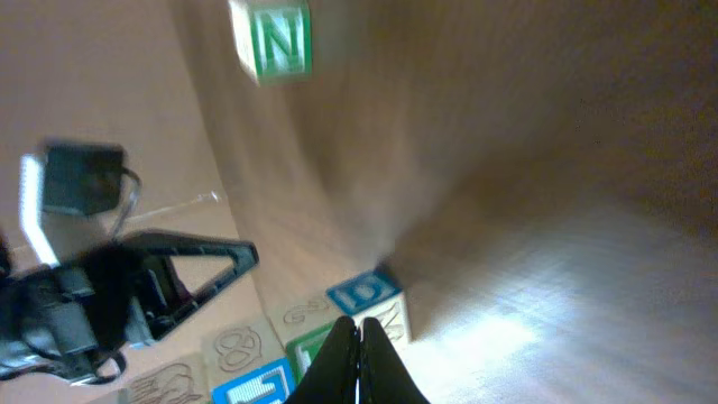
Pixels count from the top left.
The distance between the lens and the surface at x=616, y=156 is 2.8in.
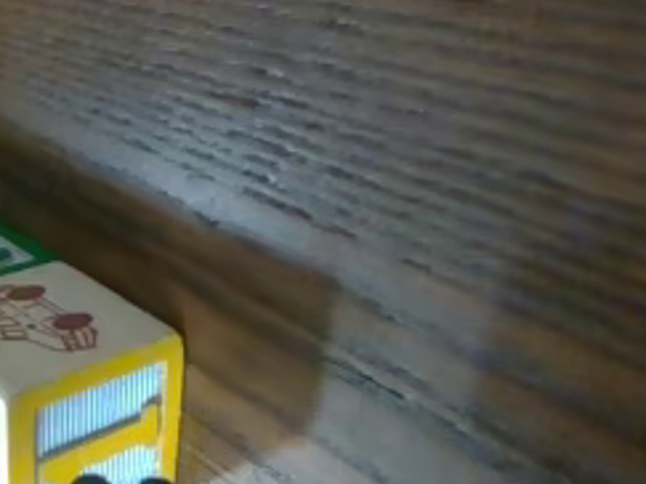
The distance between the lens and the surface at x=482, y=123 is 3.5in.
